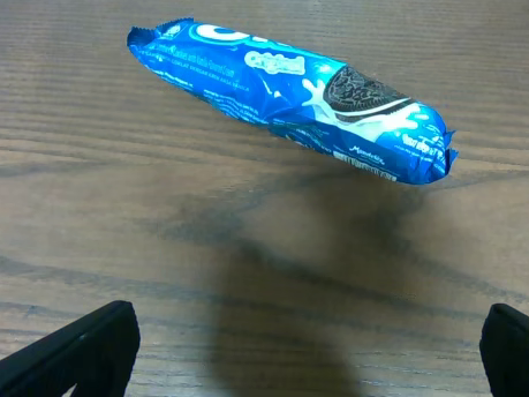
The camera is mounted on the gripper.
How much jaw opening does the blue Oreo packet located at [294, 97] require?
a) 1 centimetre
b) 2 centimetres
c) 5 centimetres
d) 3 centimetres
c) 5 centimetres
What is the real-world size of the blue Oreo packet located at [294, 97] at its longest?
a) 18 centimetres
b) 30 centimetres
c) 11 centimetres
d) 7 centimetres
a) 18 centimetres
